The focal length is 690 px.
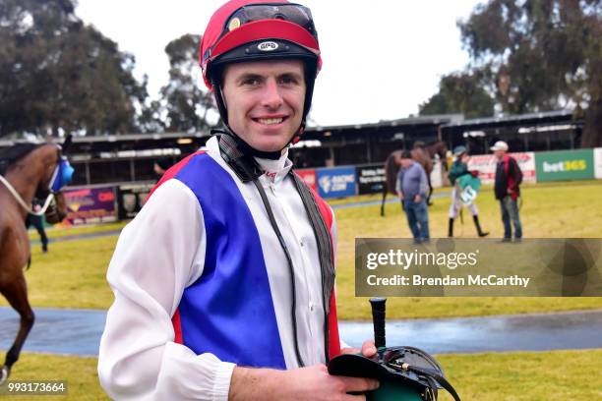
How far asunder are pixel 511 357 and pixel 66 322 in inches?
200

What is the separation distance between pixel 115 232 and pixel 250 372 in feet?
57.7

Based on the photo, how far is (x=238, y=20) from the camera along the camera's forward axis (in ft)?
5.20

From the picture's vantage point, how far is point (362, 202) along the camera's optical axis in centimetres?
2212

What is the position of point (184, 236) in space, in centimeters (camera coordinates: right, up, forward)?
(-23, -7, 139)

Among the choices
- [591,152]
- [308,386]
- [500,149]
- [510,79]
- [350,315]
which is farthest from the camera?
[510,79]

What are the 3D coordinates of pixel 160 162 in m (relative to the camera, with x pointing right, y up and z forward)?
(-2.38, 0.64, 11.76)

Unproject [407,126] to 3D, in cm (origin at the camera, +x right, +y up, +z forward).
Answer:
(489, 340, 3175)

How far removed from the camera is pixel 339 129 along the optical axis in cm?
3084

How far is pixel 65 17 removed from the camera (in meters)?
35.7

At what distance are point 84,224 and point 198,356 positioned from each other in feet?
66.6

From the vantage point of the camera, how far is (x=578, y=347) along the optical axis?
5.64 m

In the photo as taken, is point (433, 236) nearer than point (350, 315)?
No

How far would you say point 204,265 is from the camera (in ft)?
4.70

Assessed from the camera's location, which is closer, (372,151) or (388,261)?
(388,261)

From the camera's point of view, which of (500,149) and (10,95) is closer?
(500,149)

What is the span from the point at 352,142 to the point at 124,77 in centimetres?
1710

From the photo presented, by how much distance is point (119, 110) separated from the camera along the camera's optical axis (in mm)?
37938

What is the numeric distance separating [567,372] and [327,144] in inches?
1053

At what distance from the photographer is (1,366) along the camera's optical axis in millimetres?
5879

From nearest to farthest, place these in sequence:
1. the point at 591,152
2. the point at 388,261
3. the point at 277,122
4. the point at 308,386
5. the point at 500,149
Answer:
the point at 308,386, the point at 277,122, the point at 388,261, the point at 500,149, the point at 591,152

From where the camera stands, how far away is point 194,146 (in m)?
28.9

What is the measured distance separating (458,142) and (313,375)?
3230cm
